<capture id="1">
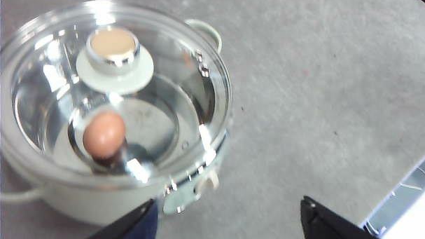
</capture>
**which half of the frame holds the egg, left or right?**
left

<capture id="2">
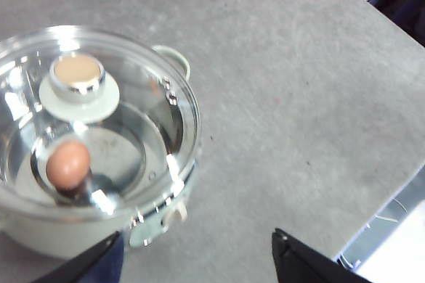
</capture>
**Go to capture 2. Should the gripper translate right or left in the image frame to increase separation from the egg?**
right

